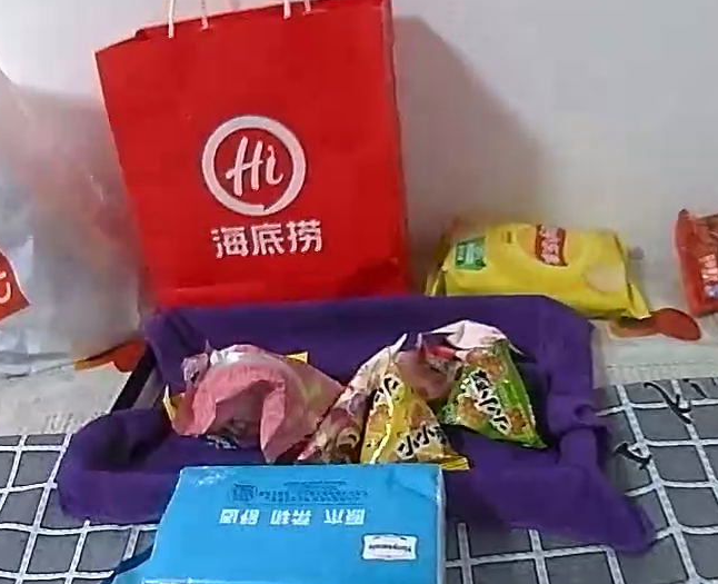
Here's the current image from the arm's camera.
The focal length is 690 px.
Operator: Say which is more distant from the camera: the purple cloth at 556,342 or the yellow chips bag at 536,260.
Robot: The yellow chips bag.
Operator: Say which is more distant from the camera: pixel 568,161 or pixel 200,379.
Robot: Pixel 568,161.
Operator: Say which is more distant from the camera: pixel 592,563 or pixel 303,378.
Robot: Pixel 303,378.
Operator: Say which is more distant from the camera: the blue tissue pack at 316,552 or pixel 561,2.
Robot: Pixel 561,2.
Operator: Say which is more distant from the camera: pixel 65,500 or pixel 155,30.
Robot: Pixel 155,30.
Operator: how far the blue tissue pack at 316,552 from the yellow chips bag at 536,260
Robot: 35.4 cm.
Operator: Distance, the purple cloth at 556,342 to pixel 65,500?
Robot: 37.6 cm.
